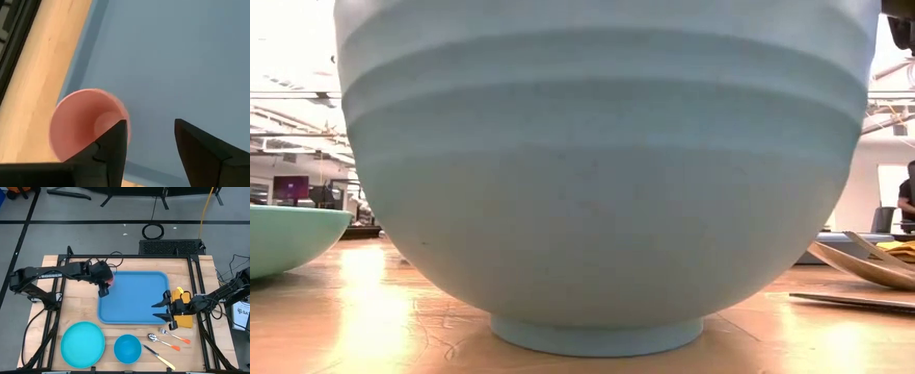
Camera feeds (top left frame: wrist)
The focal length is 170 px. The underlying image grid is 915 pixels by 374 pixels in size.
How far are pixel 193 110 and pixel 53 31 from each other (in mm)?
287

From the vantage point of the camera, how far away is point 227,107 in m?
0.245

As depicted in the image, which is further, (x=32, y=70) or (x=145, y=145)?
(x=32, y=70)

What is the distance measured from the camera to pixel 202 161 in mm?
69

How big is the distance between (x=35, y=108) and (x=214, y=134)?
0.290 m

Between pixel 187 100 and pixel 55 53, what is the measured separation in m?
0.246

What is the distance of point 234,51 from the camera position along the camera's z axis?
263 millimetres

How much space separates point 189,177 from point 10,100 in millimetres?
319

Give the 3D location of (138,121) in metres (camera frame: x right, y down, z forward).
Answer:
(0.022, 0.044, 0.260)

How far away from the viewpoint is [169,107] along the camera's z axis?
0.846 feet

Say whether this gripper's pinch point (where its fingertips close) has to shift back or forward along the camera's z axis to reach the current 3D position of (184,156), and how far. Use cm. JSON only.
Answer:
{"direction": "back", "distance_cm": 2.0}

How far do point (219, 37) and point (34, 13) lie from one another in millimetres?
347

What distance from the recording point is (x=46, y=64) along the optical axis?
31.0 centimetres

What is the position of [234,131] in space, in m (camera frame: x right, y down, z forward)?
(0.160, 0.055, 0.236)

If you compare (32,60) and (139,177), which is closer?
(139,177)

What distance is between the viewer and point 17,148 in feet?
0.909

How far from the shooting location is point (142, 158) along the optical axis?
246 mm

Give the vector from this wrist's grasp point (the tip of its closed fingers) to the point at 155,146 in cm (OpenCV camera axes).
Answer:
(3.0, 5.8, 13.9)

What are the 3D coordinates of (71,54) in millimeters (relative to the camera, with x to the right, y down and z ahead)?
(-96, -71, 308)

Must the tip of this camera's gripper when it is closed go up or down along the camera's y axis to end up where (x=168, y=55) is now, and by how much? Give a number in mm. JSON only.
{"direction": "up", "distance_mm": 84}

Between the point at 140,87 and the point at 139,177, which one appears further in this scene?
the point at 140,87

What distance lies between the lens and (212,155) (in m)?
0.062

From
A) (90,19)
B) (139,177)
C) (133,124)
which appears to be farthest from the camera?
(90,19)

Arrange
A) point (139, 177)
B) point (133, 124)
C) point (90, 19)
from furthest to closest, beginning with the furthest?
point (90, 19) > point (133, 124) > point (139, 177)

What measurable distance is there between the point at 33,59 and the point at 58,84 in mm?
74

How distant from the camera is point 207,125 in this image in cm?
24.4

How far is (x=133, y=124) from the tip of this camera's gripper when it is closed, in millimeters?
153
